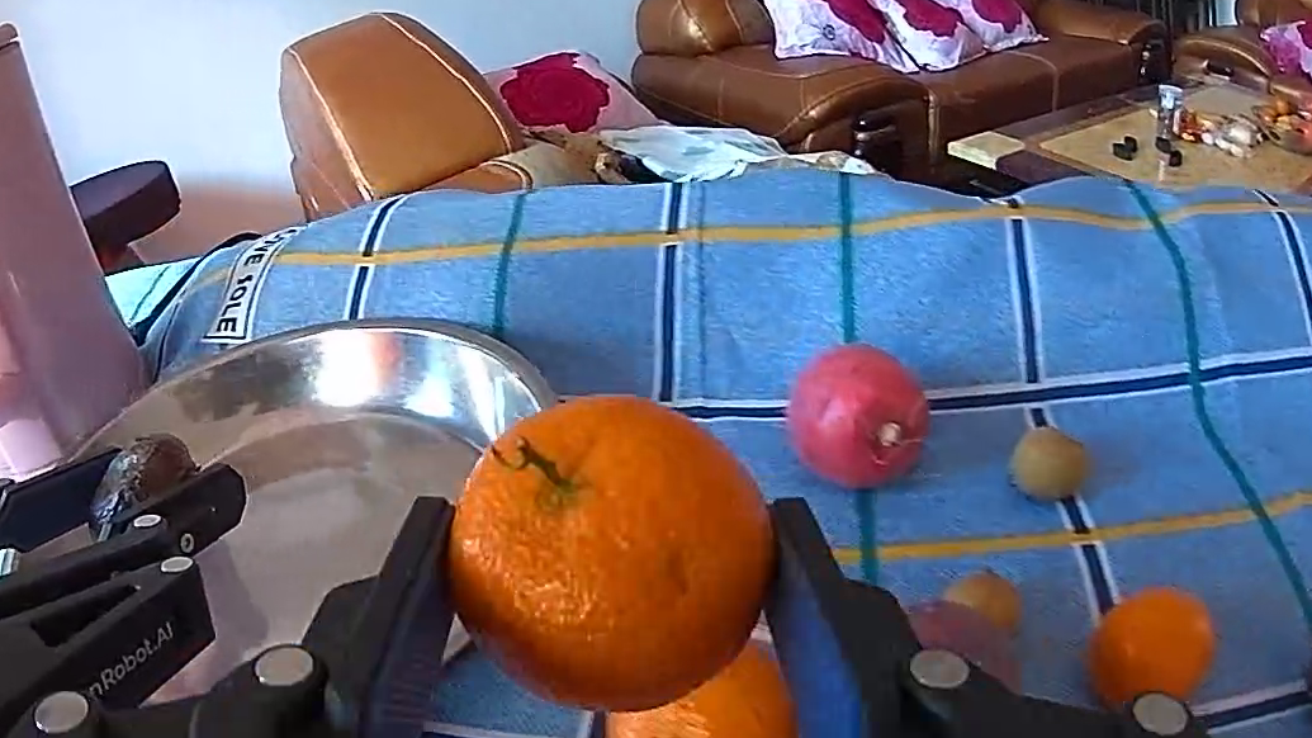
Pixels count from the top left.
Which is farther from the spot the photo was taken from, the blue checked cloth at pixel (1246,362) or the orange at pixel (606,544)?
the blue checked cloth

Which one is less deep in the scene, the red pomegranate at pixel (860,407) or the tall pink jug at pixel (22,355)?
the red pomegranate

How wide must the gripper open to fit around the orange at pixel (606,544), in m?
0.043 m

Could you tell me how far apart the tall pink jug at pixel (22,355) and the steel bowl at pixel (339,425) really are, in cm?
17.2 cm

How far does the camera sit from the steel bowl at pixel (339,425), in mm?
342 mm

